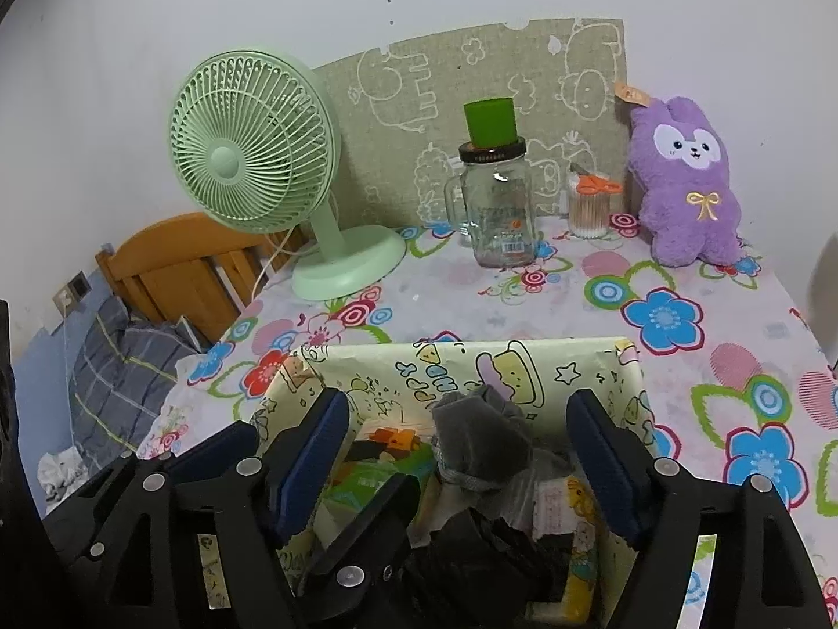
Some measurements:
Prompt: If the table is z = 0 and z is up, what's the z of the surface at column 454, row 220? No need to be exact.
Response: Approximately 0 mm.

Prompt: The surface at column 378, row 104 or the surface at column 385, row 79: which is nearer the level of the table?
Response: The surface at column 378, row 104.

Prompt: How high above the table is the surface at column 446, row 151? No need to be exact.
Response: Approximately 110 mm.

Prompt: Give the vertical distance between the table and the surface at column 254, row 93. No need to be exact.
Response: Approximately 260 mm.

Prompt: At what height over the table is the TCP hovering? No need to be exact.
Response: Approximately 119 mm.

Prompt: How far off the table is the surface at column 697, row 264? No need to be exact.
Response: Approximately 0 mm.

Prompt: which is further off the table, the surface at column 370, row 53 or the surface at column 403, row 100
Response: The surface at column 370, row 53.

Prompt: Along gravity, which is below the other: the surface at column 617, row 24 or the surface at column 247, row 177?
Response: The surface at column 247, row 177.

